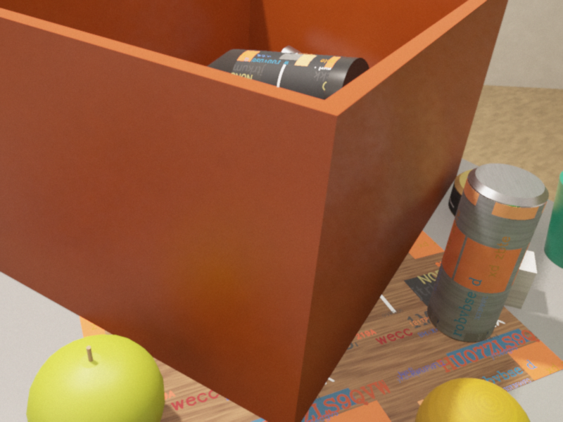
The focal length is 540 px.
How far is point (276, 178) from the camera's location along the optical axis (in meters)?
0.251

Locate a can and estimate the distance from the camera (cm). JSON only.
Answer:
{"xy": [485, 250], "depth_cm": 36.8}

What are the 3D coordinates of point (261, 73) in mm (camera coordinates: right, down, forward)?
(-18, -123, 482)

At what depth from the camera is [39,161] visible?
344mm

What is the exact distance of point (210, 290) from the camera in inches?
12.46

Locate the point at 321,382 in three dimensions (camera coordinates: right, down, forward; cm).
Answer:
(2.7, 11.6, 36.5)

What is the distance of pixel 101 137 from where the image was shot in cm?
30.2

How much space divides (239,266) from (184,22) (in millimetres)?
360

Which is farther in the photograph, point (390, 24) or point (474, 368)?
point (390, 24)

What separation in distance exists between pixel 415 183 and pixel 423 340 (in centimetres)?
12.2

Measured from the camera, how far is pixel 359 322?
16.22 inches

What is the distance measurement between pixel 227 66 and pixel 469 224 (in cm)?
26.4

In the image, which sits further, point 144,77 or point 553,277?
point 553,277

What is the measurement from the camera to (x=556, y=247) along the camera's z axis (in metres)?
0.504

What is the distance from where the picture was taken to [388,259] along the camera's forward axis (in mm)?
431

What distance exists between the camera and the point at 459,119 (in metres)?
0.512

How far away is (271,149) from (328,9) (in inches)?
16.54

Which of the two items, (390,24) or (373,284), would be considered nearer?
(373,284)
